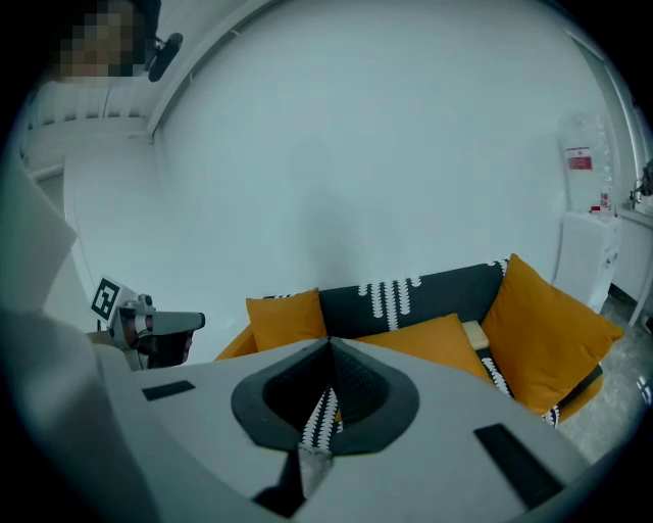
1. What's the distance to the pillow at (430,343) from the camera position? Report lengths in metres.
approx. 0.485 metres
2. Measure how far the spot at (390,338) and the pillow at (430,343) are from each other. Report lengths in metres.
approx. 0.177 metres
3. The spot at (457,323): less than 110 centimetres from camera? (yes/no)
yes
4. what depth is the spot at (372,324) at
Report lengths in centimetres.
approx. 75.2 centimetres
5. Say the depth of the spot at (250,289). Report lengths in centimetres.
approx. 95.6 centimetres
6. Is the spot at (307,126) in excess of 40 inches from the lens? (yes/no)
no
